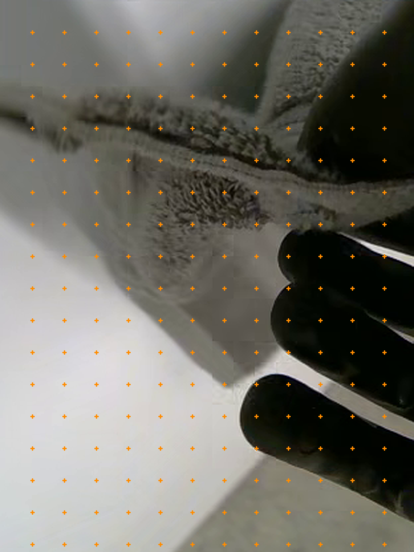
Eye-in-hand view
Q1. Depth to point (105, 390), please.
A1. Somewhere near 0.39 metres.

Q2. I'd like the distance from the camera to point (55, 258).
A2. Its depth is about 0.29 metres.

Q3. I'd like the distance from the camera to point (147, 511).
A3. Somewhere near 0.55 metres.

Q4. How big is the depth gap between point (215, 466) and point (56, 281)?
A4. 0.29 metres behind.

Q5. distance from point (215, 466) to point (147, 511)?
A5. I get 0.09 metres.

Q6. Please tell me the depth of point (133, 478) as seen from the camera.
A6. Depth: 0.49 metres.

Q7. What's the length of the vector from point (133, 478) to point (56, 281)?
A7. Straight line: 0.27 metres.

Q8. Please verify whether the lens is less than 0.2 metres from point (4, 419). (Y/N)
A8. N

